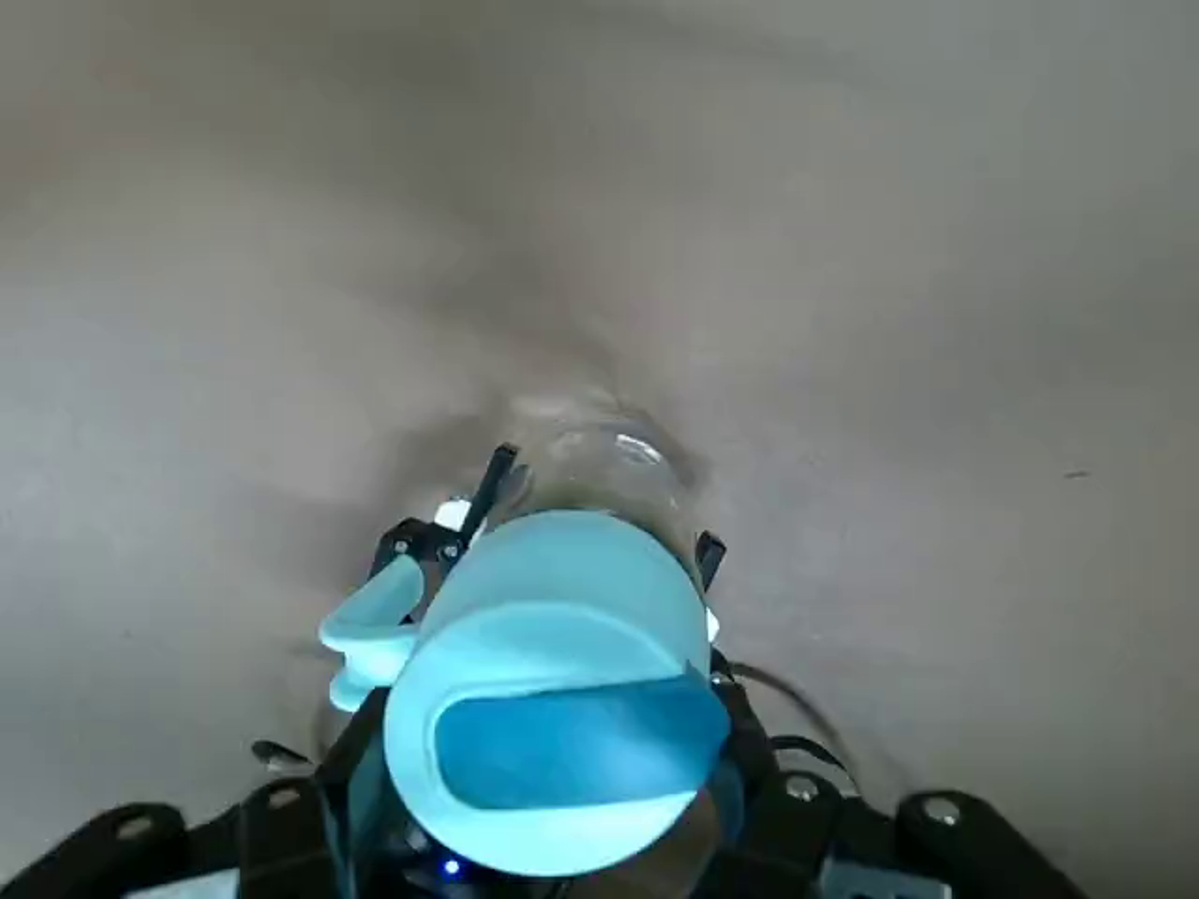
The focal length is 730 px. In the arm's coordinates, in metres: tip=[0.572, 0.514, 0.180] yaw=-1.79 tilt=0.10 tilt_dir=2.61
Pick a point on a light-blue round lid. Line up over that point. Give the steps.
Light-blue round lid: pixel (561, 617)
Spot straight below the gripper: (562, 706)
Error right in the image ~ 0.003 m
Error up in the image ~ 0.033 m
Image right, in the arm's axes = (cos(yaw), sin(yaw)) = (cos(-1.79), sin(-1.79)) = (-0.217, -0.976)
Image up, in the arm's axes = (-sin(yaw), cos(yaw)) = (0.976, -0.217)
Move = error right * image right + error up * image up = 0.003 * (-0.217, -0.976) + 0.033 * (0.976, -0.217) = (0.032, -0.010) m
Target = tip + move = (0.572, 0.514) + (0.032, -0.010) = (0.604, 0.504) m
Length of the move = sqrt(0.032**2 + (-0.010)**2) = 0.034 m
Lined up before moving (within 0.02 m)? 0.034 >= 0.02, so no
